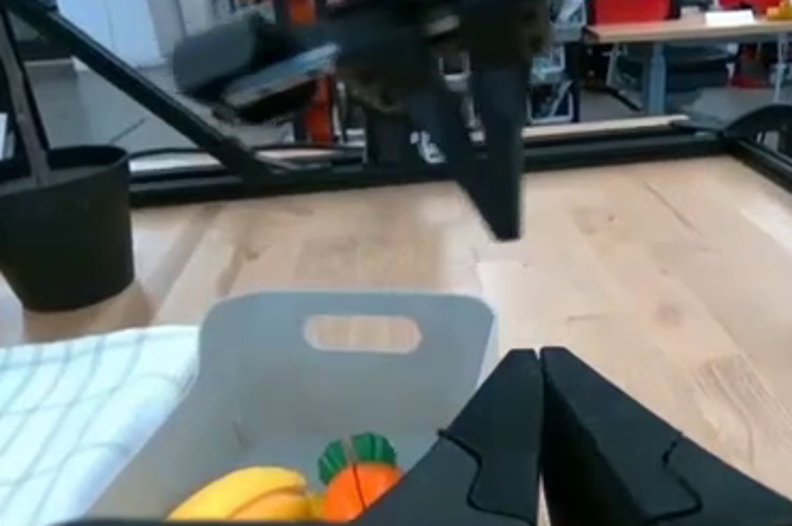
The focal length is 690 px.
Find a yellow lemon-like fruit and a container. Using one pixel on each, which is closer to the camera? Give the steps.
Yellow lemon-like fruit: at (257, 492), depth ≈ 27.5 cm
Container: at (285, 394), depth ≈ 33.0 cm
Comparison: 27.5 < 33.0
Closer: yellow lemon-like fruit
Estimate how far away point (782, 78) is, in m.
3.459
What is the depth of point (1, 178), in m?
0.500
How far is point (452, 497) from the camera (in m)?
0.060
